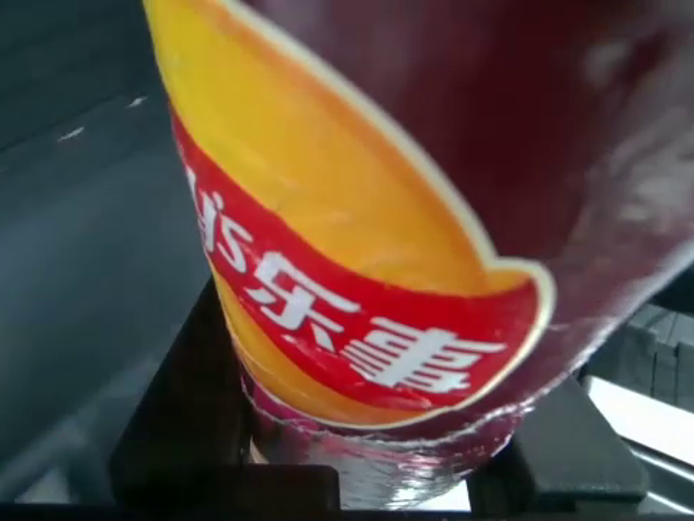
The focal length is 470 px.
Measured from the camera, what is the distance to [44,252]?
0.302 metres

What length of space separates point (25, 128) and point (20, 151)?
0.052 ft

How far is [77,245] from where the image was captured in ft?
1.019

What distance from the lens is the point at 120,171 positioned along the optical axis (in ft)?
1.185

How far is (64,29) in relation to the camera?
0.272m

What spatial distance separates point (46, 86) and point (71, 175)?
71mm

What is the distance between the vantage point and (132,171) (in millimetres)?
364

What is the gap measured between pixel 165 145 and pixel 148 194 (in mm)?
58

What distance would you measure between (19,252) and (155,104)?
0.151 m

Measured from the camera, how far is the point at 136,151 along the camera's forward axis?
37.3cm

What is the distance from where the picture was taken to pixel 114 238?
1.047ft

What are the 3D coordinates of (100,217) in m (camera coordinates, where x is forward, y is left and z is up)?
(0.330, 0.178, 0.031)

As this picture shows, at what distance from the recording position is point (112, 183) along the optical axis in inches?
13.91

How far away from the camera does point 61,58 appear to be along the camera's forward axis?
0.280 metres

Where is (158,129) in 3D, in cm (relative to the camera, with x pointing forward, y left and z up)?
(38.1, 15.6, 10.8)

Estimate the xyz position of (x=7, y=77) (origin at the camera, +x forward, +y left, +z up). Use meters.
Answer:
(0.260, 0.196, 0.106)

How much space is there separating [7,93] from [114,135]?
0.283ft
